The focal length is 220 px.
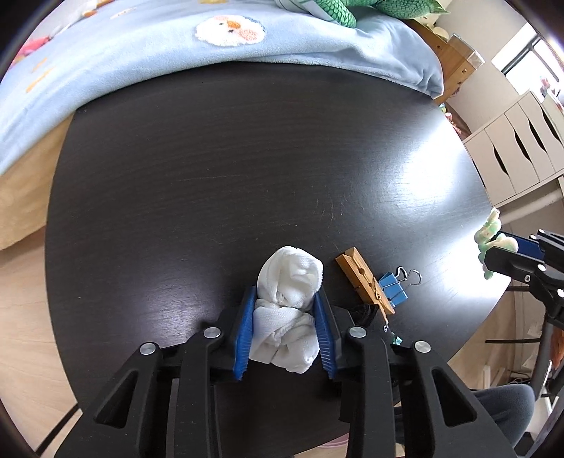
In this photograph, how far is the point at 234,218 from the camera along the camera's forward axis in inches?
5.59

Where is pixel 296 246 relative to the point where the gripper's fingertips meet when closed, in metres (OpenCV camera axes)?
(0.008, -0.030, 0.016)

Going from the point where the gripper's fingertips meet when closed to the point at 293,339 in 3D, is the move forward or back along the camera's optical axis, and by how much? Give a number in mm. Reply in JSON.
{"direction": "back", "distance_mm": 30}

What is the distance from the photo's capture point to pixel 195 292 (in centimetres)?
12.4

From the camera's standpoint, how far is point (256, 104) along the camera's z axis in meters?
0.175

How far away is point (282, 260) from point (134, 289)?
0.100m

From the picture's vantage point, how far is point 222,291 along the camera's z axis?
0.128 m

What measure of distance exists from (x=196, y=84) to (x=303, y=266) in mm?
210

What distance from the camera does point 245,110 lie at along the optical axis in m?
0.170

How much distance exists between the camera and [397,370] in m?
0.063

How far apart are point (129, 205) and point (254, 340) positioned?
125 mm

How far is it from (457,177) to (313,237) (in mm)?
253

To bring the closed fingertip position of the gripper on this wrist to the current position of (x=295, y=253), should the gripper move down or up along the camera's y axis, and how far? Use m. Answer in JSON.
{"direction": "up", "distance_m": 0.028}

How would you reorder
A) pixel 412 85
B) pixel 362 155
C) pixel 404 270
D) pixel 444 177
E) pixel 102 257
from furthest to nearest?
pixel 412 85
pixel 444 177
pixel 362 155
pixel 404 270
pixel 102 257

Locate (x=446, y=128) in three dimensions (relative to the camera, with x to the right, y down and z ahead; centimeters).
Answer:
(28.8, -19.6, 26.7)

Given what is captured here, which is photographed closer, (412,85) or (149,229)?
(149,229)

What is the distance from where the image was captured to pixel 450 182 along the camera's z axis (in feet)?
0.713

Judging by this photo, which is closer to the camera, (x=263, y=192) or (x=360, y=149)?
(x=263, y=192)

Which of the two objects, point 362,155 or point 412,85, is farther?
point 412,85

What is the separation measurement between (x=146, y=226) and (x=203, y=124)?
0.318 feet

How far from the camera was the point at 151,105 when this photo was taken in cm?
15.2

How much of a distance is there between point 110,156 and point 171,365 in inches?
6.78

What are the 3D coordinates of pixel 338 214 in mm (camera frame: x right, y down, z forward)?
(41, -18, 161)

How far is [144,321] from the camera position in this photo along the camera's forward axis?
11.0cm

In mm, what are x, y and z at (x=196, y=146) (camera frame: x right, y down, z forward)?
(-69, -73, 150)

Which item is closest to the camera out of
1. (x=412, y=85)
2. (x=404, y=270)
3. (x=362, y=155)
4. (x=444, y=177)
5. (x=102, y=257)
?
(x=102, y=257)

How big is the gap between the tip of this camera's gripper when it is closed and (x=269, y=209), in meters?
0.059
